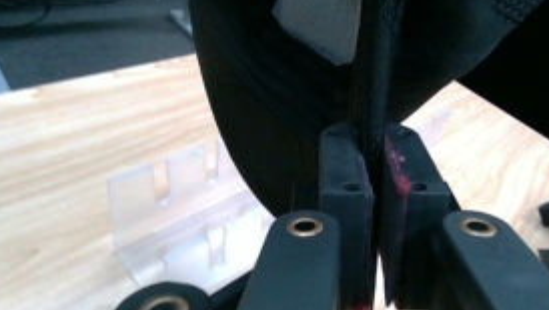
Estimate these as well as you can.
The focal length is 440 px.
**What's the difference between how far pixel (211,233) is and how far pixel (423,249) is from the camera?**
9.8 in

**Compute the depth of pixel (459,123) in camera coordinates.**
20.0 in

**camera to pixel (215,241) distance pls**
12.7 in

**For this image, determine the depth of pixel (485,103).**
21.9 in

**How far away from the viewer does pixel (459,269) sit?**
2.5 in

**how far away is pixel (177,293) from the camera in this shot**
2.5 in

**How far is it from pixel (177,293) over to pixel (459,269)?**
1.6 in

